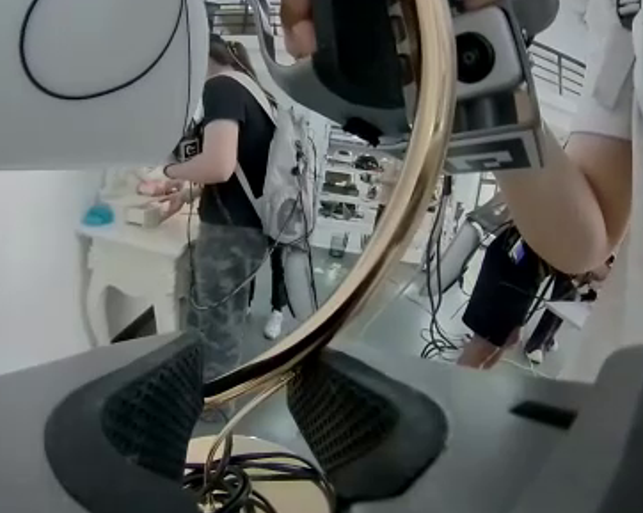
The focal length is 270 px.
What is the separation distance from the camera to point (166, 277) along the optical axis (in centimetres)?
82.8

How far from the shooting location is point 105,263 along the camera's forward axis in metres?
0.813

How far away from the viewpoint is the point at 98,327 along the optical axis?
0.905 m

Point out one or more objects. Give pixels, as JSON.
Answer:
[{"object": "stem", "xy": [420, 102]}, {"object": "globe", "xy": [48, 34]}]

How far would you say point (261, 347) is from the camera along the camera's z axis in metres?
1.715

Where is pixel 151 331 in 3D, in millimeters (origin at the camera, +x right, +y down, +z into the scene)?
(-982, 495, 1409)

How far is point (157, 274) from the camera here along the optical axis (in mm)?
824

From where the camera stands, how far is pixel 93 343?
3.124 ft

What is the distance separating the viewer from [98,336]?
922 millimetres

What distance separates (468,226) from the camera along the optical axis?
123.7cm
